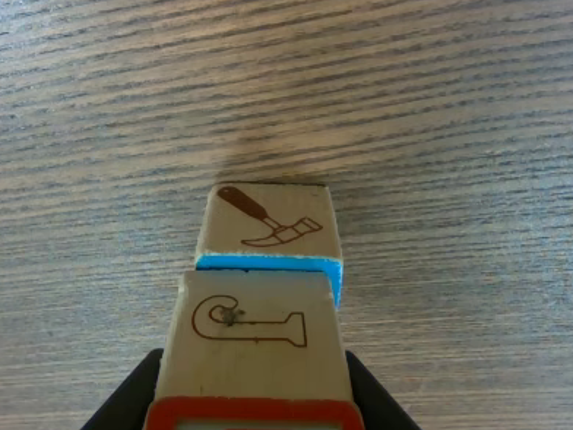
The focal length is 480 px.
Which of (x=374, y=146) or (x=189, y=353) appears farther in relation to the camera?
(x=374, y=146)

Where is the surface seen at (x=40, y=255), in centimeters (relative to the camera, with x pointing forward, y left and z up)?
(13.1, 7.0, -1.1)

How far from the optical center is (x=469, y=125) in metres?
0.11

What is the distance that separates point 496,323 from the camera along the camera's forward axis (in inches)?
5.68

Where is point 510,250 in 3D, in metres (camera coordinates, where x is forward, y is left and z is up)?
(0.130, -0.059, -0.009)

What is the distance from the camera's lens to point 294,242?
9.9cm

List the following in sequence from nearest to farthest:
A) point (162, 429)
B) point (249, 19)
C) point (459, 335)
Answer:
1. point (162, 429)
2. point (249, 19)
3. point (459, 335)

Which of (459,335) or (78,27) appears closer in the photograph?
(78,27)

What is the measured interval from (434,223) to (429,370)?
56mm

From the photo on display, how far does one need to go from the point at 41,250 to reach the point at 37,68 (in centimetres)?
5.3

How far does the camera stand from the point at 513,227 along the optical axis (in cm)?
12.6

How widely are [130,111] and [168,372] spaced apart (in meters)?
0.06

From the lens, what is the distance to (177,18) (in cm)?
9.8

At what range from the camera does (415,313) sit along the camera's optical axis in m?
0.14

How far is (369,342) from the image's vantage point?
14.8 centimetres

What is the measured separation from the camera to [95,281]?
13.6cm

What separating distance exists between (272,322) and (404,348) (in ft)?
0.26

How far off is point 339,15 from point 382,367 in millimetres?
107

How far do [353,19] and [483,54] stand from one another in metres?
0.03

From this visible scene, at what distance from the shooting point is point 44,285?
0.448 feet

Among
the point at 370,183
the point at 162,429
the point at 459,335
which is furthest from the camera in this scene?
the point at 459,335

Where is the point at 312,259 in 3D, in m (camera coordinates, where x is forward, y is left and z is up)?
(0.096, -0.005, -0.009)

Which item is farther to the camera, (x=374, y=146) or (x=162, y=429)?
(x=374, y=146)
